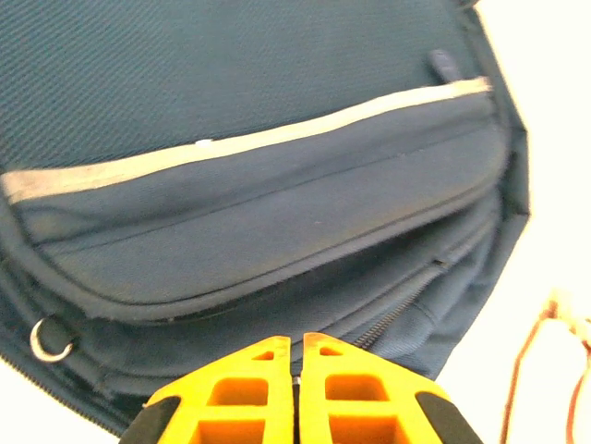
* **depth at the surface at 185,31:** 14 centimetres
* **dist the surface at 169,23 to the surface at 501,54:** 34 centimetres
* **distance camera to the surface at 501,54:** 35 centimetres
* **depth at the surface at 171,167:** 12 centimetres
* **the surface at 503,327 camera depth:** 32 centimetres
